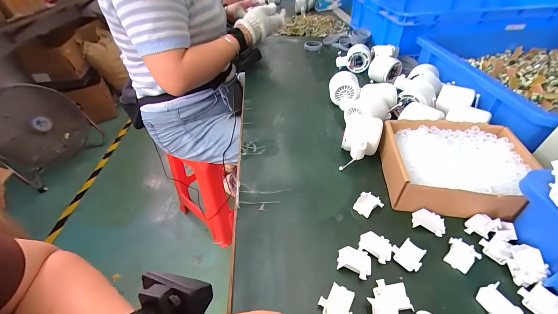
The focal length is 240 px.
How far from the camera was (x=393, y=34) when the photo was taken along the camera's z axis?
65.7 cm

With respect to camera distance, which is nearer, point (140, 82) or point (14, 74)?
point (140, 82)

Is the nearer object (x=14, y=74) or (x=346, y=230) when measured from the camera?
(x=346, y=230)

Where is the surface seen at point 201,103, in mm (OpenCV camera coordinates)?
(-225, -153, 697)

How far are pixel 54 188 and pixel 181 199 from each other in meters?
0.882

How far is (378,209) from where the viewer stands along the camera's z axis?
1.020 feet

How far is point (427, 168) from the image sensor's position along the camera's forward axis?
310mm

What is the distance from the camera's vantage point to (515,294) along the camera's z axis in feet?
0.758

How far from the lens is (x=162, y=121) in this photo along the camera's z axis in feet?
2.243

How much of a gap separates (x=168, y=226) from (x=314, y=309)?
1.140m

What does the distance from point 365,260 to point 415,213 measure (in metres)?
0.097

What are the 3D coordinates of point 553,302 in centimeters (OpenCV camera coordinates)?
(25.0, 13.3, 22.0)

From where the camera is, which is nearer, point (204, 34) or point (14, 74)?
point (204, 34)

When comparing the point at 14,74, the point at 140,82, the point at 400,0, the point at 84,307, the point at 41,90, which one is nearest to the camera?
the point at 84,307

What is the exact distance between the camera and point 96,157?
147.1cm

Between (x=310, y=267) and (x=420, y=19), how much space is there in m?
0.626

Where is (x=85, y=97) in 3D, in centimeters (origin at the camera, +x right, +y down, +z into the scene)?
(-122.4, -37.6, 152.8)

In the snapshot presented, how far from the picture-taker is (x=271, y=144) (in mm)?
408

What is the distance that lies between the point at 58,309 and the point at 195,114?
0.546 m

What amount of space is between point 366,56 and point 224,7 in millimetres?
439

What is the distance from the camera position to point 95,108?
158.2cm

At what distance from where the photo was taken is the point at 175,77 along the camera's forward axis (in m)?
0.507

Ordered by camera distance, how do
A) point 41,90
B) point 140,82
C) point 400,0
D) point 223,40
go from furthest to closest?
1. point 41,90
2. point 400,0
3. point 140,82
4. point 223,40
